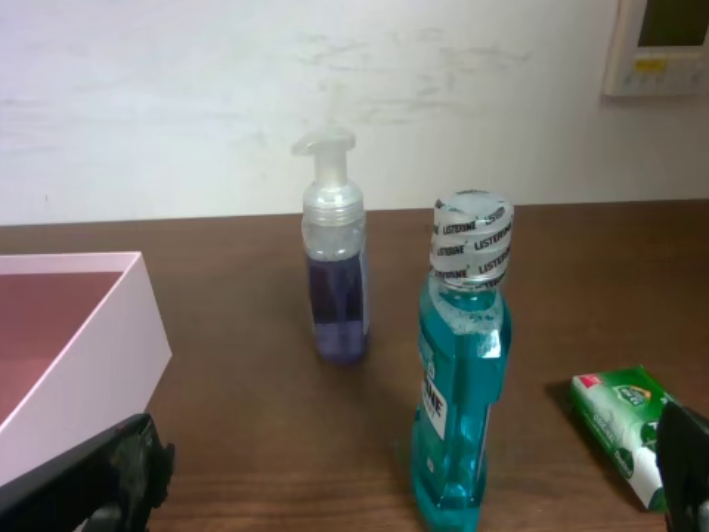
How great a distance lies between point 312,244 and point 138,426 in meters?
0.244

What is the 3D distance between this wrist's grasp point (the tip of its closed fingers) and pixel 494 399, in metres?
0.117

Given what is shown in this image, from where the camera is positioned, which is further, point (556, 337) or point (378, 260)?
point (378, 260)

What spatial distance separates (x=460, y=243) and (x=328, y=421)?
19.1 centimetres

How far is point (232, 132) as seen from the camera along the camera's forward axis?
1.909ft

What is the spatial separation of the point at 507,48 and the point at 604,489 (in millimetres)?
472

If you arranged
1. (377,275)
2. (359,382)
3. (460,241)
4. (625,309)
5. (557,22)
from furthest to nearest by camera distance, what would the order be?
(557,22) → (377,275) → (625,309) → (359,382) → (460,241)

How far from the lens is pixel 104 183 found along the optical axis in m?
0.610

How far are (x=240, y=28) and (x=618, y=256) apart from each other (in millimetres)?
479

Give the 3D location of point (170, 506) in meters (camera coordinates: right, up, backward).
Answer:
(-0.101, -0.133, -0.272)

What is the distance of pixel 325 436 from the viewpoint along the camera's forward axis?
309 millimetres

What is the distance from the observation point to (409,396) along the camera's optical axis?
1.100 ft

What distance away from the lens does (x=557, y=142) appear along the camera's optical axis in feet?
1.958

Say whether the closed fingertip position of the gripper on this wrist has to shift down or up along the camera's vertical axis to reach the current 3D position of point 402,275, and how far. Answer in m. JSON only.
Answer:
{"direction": "up", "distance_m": 0.025}

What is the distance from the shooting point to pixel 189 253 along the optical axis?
544 mm

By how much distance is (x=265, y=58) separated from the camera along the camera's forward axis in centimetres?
54.2

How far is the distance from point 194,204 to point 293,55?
225 millimetres

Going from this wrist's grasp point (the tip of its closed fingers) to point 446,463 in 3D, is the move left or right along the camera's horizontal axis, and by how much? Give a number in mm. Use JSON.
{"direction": "right", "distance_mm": 37}

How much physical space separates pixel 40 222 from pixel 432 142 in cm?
50.6

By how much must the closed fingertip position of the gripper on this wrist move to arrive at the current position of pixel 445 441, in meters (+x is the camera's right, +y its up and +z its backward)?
(0.034, -0.044, -0.118)

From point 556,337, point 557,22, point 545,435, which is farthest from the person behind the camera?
point 557,22

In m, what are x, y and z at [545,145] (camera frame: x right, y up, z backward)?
(0.247, 0.155, -0.599)

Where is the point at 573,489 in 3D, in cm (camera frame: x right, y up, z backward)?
(12.6, -12.8, -26.4)

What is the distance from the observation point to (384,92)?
0.562 m

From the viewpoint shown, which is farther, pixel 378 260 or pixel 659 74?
pixel 659 74

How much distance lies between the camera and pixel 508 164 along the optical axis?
61.0 centimetres

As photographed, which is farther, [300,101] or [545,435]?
[300,101]
